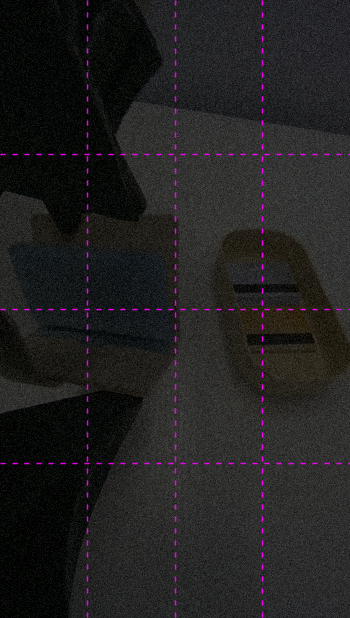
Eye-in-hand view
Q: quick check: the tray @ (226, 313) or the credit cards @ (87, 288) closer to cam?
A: the credit cards
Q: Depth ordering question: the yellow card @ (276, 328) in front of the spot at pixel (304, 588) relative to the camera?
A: no
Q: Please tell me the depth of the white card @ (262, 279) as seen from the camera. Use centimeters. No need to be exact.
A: approximately 37 centimeters
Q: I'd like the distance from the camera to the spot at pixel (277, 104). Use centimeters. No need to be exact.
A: approximately 68 centimeters
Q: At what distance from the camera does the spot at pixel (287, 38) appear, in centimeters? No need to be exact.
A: approximately 58 centimeters
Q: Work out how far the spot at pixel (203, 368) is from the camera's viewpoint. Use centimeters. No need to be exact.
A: approximately 30 centimeters
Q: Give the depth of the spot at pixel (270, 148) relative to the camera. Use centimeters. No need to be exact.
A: approximately 58 centimeters
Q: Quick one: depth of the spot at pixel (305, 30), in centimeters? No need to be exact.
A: approximately 58 centimeters
